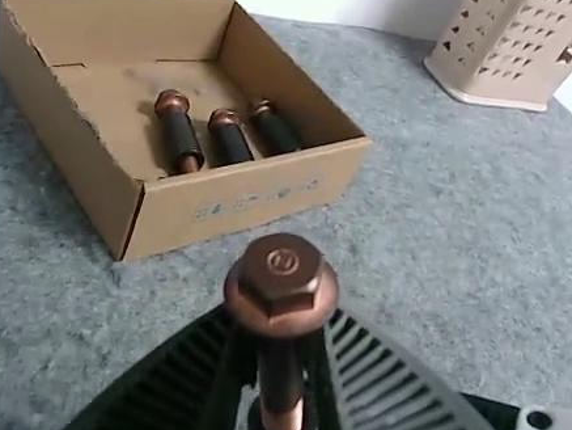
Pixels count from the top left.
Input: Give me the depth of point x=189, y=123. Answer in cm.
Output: 35.3 centimetres.
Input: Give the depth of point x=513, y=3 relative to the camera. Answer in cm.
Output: 52.9 centimetres.
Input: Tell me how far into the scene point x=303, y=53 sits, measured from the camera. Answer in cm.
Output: 51.5 centimetres.
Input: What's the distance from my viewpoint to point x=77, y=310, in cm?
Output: 25.3 centimetres.
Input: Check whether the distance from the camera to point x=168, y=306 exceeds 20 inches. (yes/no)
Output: No.
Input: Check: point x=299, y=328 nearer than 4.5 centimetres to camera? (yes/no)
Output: No.
